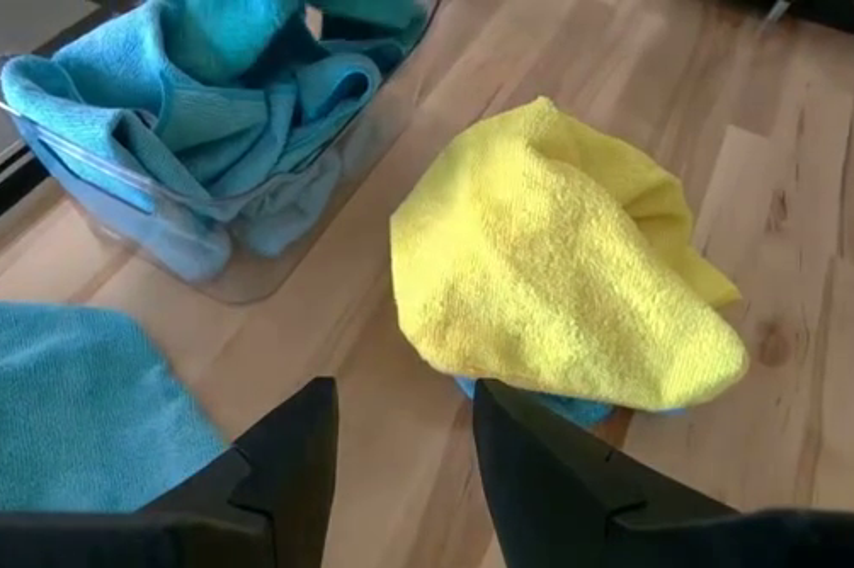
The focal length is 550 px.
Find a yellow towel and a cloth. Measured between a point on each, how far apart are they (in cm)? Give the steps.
Yellow towel: pixel (557, 289), depth: about 26.8 cm
Cloth: pixel (2, 407), depth: about 26.5 cm
Offset across the image: about 27.5 cm
Depth offset = 26.8 - 26.5 = 0.3 cm
Total distance = sqrt(offset across the image^2 + depth offset^2) = sqrt(27.5^2 + 0.3^2) = 27.5 cm
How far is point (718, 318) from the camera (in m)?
0.266
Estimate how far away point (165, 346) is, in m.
0.319
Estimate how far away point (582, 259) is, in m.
0.270
